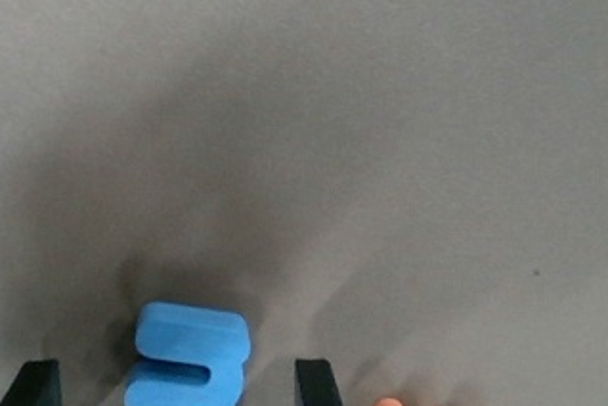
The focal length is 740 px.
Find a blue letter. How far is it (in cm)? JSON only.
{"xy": [182, 393], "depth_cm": 15.4}
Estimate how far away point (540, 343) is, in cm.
16.9
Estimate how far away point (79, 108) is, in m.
0.147
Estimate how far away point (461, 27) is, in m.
0.150
